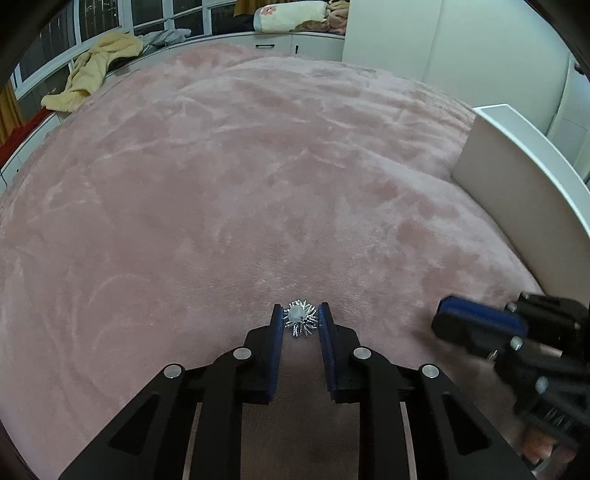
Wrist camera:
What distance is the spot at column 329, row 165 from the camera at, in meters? 0.185
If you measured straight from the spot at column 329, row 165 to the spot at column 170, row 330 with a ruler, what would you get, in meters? 0.175
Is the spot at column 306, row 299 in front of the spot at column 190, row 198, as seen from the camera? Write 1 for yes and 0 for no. 1
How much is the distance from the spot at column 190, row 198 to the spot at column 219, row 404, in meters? 0.146
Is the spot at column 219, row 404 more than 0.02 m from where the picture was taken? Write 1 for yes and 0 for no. 1
